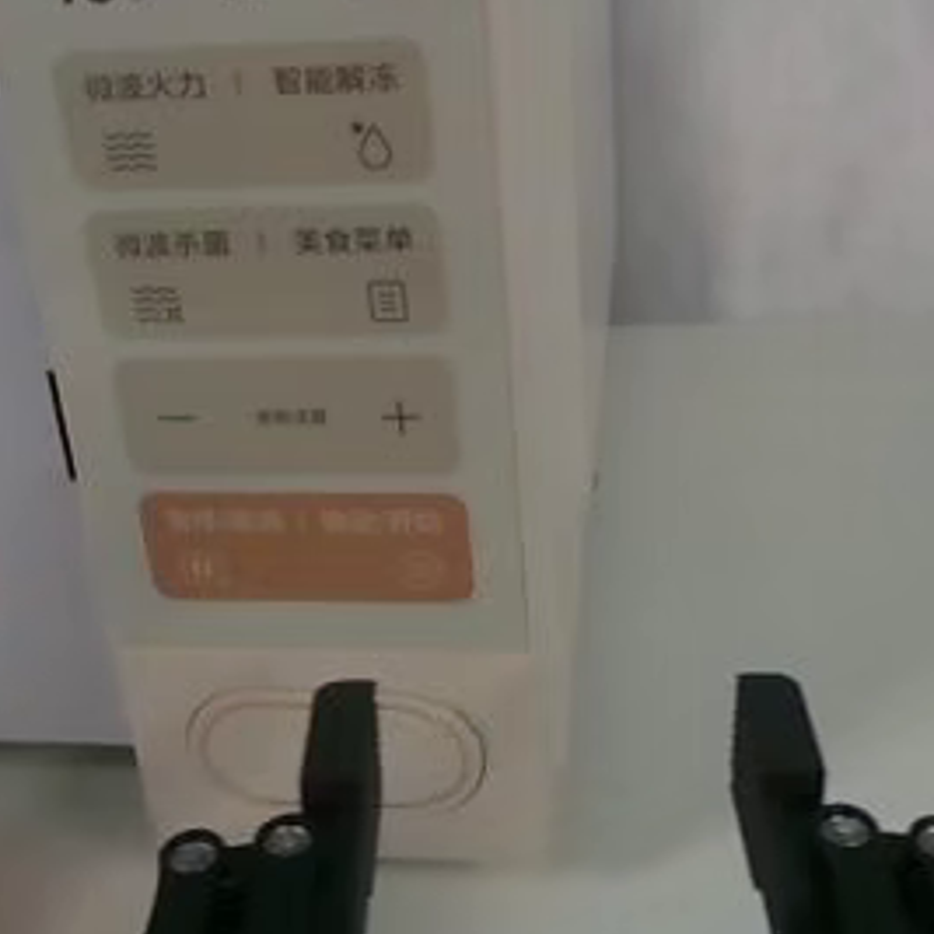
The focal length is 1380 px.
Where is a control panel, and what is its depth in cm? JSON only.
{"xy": [264, 159], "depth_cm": 21.3}
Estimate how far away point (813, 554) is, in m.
0.38
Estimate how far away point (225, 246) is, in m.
0.22
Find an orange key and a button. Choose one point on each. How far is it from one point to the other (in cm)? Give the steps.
Orange key: at (316, 550), depth ≈ 24.0 cm
Button: at (432, 753), depth ≈ 25.6 cm
Offset across the image ≈ 4.5 cm
Depth offset = 25.6 - 24.0 = 1.6 cm
Distance = sqrt(offset across the image^2 + depth offset^2) = sqrt(4.5^2 + 1.6^2) = 4.8 cm
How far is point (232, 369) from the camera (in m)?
0.23
